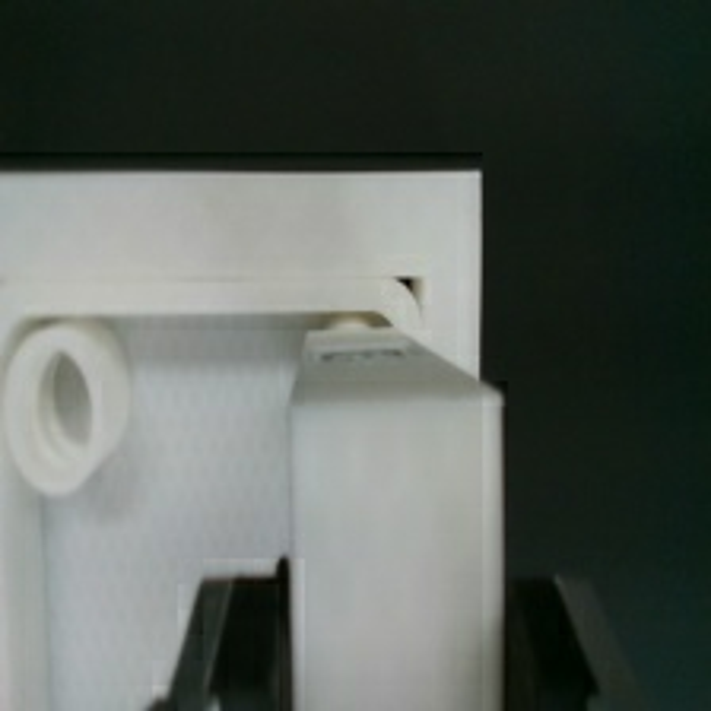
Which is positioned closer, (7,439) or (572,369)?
(7,439)

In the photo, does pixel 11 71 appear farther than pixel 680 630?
No

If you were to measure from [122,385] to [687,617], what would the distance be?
0.796ft

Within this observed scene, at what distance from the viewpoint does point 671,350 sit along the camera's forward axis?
211 millimetres

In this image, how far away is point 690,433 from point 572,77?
0.099 m

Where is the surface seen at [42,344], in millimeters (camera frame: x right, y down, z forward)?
(-108, -1, 171)

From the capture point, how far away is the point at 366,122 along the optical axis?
196mm

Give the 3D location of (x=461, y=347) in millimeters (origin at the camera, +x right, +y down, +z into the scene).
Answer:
(36, 0, 177)

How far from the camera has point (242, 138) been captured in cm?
19.4

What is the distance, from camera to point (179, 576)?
0.205m

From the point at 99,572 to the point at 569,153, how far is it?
0.694 ft

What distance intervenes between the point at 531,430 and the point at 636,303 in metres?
0.052

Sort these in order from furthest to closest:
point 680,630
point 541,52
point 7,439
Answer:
1. point 680,630
2. point 541,52
3. point 7,439

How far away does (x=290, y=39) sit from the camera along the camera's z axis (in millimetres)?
192

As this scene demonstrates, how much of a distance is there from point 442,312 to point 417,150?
0.143 feet

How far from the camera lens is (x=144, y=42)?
18.9cm

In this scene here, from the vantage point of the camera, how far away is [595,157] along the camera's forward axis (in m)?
0.203

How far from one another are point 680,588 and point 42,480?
0.256 meters

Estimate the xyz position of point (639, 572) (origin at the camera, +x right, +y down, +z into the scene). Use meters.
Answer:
(0.121, 0.054, 0.218)

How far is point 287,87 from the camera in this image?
19.4 centimetres

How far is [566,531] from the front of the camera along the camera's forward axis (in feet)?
0.704

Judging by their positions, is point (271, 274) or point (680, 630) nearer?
point (271, 274)

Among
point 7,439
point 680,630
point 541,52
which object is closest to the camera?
point 7,439
